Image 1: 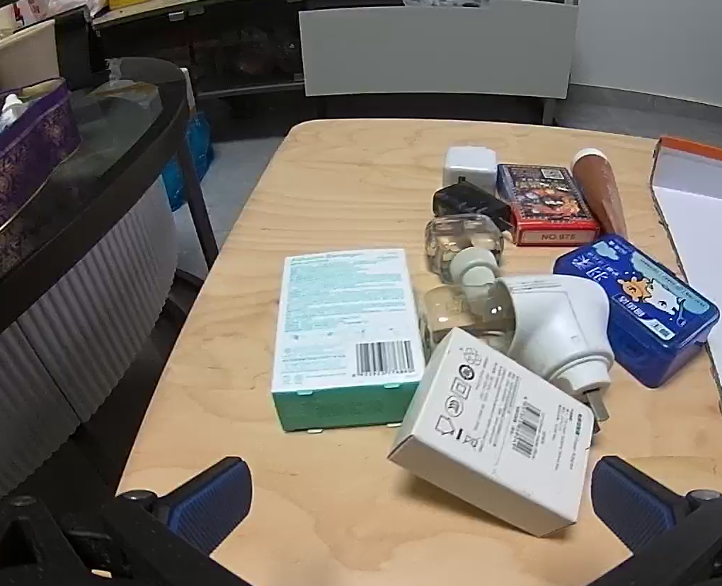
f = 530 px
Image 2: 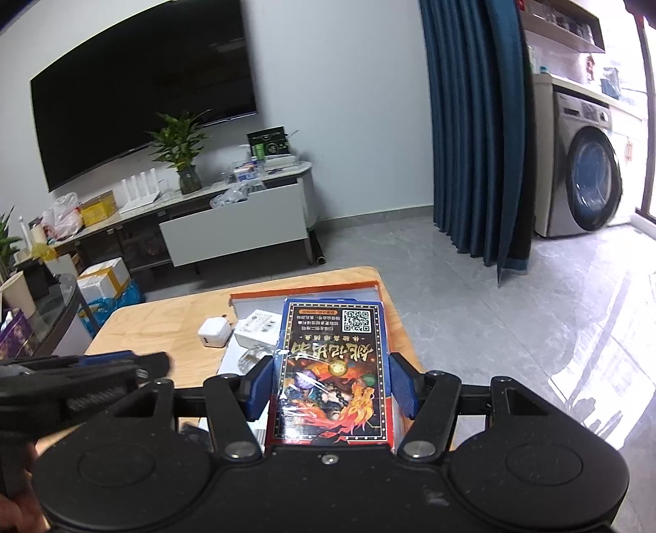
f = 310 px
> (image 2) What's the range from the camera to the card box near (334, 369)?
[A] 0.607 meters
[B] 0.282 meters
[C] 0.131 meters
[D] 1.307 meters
C
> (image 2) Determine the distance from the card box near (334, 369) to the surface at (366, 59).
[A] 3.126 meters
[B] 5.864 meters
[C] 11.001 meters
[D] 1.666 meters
D
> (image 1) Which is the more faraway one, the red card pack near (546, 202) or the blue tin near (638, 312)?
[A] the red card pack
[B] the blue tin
A
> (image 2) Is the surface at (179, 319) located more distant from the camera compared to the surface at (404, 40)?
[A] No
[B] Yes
A
